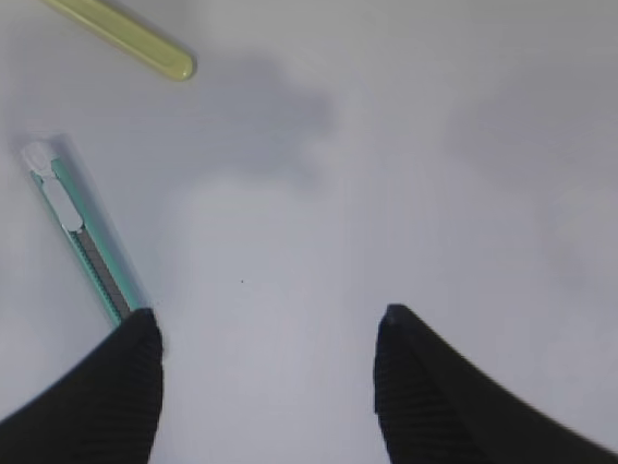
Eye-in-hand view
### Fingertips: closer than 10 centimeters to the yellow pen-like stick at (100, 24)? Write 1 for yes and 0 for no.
0

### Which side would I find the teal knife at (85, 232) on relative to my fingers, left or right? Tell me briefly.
Pretty sure it's left.

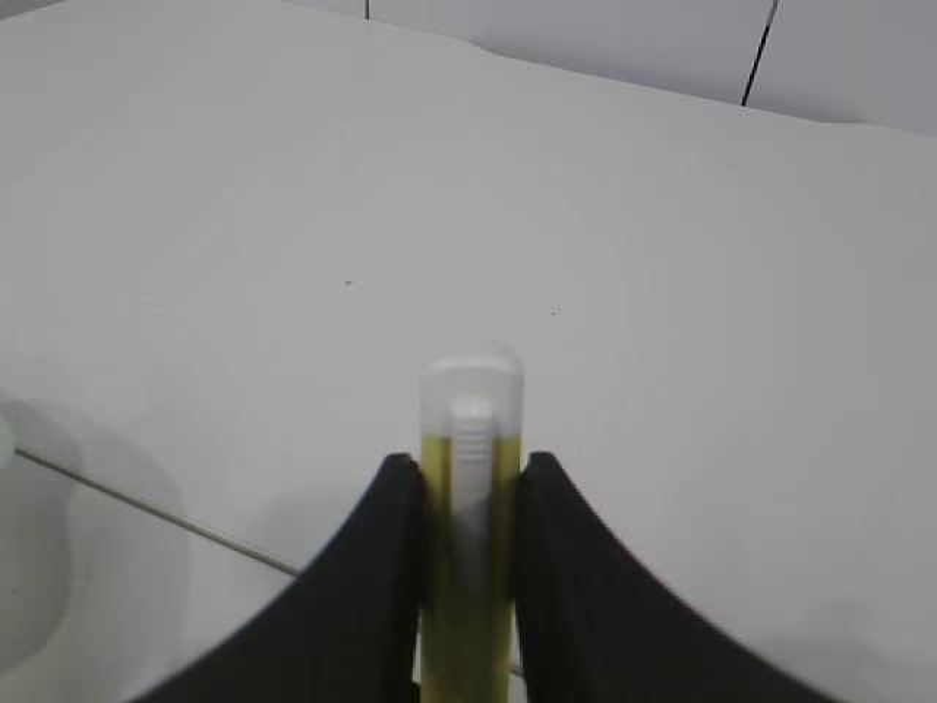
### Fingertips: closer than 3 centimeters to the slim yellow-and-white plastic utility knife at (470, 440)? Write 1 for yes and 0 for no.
1

